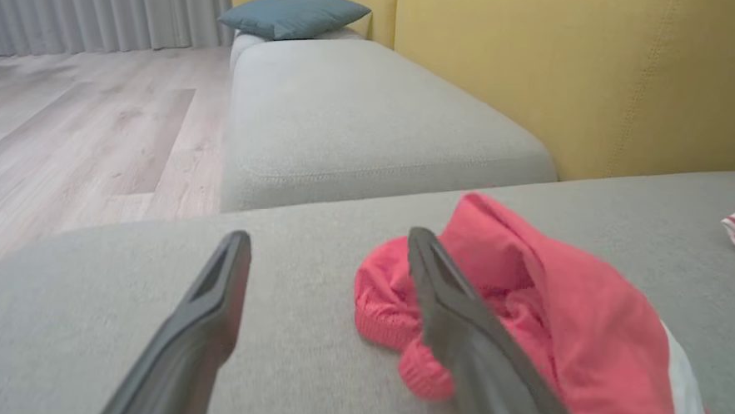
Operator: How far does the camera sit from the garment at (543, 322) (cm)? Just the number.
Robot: 18.5
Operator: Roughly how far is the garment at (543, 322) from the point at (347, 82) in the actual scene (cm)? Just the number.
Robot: 82.4
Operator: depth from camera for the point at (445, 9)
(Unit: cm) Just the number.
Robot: 115.6
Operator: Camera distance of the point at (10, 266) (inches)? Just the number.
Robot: 13.8
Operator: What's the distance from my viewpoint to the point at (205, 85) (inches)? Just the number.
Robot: 89.1
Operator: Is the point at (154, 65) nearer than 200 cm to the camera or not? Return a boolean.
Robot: False
